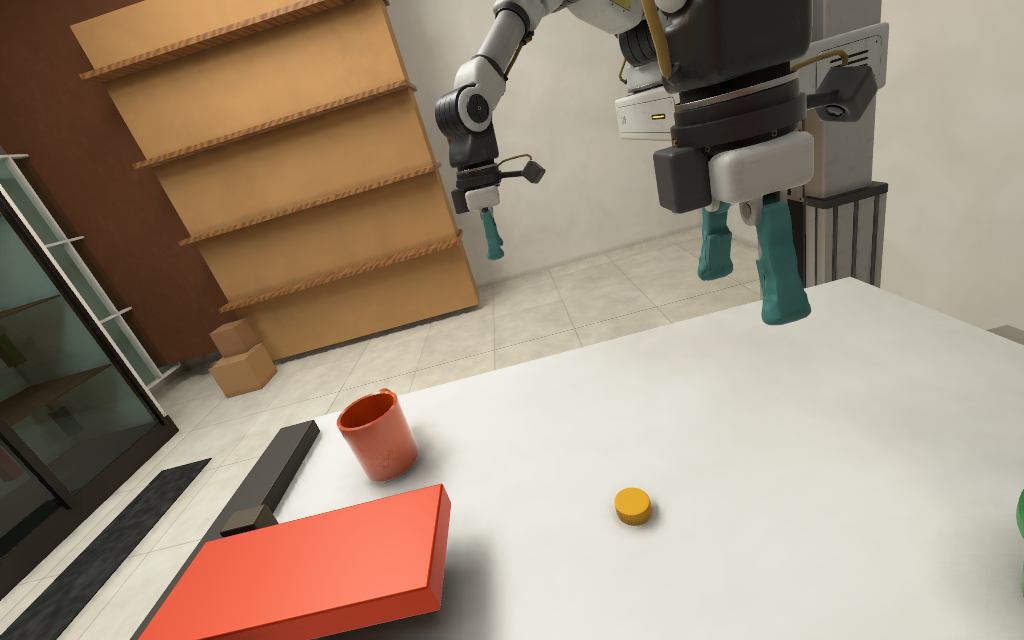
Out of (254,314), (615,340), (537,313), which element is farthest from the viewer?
(254,314)

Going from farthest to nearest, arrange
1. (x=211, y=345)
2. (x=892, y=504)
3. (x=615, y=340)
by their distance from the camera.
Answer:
(x=211, y=345), (x=615, y=340), (x=892, y=504)

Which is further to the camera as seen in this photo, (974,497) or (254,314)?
(254,314)

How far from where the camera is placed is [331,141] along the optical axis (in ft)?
9.176

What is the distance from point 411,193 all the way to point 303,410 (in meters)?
1.547

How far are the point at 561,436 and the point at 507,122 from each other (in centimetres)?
325.8

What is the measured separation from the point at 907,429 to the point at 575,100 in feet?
11.072

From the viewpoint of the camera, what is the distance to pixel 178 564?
5.565 ft

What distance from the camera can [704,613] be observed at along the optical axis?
0.270 meters

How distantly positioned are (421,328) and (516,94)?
6.154 ft

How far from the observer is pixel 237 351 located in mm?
3084

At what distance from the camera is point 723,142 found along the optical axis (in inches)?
9.14

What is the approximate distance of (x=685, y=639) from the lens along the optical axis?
10.24 inches

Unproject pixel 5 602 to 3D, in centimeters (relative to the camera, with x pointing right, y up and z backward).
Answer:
(-206.3, -115.1, -177.0)

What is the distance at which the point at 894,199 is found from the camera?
1.786 metres

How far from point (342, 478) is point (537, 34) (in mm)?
3407

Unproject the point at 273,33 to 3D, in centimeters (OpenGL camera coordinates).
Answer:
(-140.3, 168.5, -255.6)

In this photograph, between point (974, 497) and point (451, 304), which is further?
point (451, 304)

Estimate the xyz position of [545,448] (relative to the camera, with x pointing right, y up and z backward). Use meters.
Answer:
(0.034, -0.131, -0.443)

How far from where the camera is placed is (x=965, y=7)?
1354mm

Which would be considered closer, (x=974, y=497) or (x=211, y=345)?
(x=974, y=497)

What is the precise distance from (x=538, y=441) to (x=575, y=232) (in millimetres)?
3331

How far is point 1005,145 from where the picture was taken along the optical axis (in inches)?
53.05
